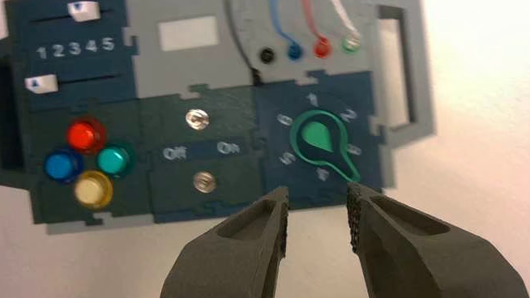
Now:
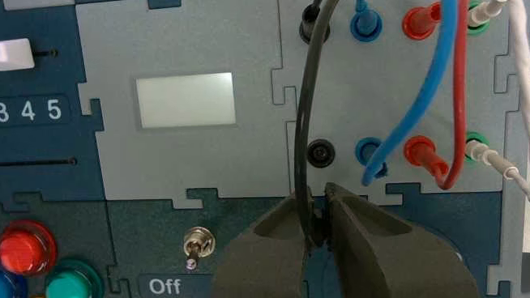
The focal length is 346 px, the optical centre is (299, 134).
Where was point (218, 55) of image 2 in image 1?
[207, 5]
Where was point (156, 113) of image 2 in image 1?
[171, 42]
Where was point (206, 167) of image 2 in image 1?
[201, 71]
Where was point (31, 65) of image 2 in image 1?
[98, 17]
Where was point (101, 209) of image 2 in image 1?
[133, 105]
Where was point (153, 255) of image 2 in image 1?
[168, 132]
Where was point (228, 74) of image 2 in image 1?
[213, 16]
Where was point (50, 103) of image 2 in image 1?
[106, 40]
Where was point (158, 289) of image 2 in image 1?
[171, 156]
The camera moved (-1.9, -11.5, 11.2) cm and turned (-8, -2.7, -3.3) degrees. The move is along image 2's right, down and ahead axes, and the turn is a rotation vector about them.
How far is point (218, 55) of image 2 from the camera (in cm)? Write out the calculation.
Match in image 1: (207, 5)
Lens distortion: small
With the camera's turn undone = (207, 5) rotated by (8, 2.7, 3.3) degrees = (228, -57)
Parallax in y = -57 − 55 = -112 px
Pixels from centre = -57 − 134 = -191 px
Depth = (focal length × move down − pixels from centre × move ahead) / parallax = (346 × (-11.5) − (-191) × 11.2) / (-112) = (-3979 − (-2139.2)) / (-112) = -1839.8 / (-112) = 16.4 cm
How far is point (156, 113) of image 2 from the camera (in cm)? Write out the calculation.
Match in image 1: (171, 42)
Lens distortion: small
With the camera's turn undone = (171, 42) rotated by (8, 2.7, 3.3) degrees = (190, -17)
Parallax in y = -17 − 113 = -130 px
Pixels from centre = -17 − 134 = -151 px
Depth = (focal length × move down − pixels from centre × move ahead) / parallax = (346 × (-11.5) − (-151) × 11.2) / (-130) = (-3979 − (-1691.2)) / (-130) = -2287.8 / (-130) = 17.6 cm
